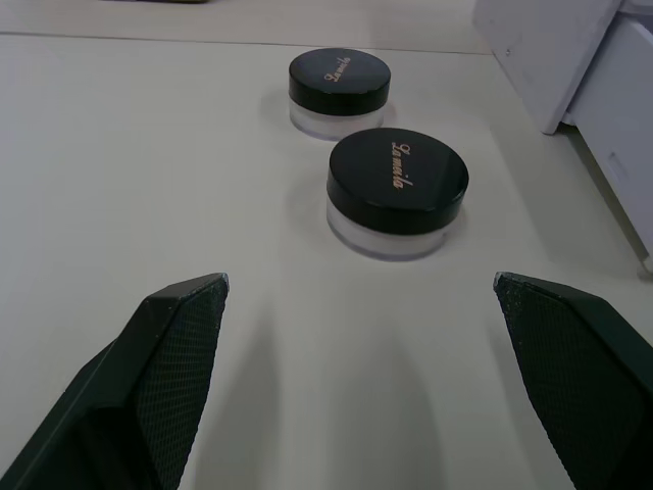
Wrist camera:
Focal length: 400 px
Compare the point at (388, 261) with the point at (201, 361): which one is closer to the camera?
The point at (201, 361) is the nearer one.
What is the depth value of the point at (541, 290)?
8.4 cm or so.
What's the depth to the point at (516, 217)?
Close to 17.0 cm.
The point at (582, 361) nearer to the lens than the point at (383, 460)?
Yes.
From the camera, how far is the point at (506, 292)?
9.7 cm, roughly.
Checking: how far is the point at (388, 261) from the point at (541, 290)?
The distance is about 7.0 cm.
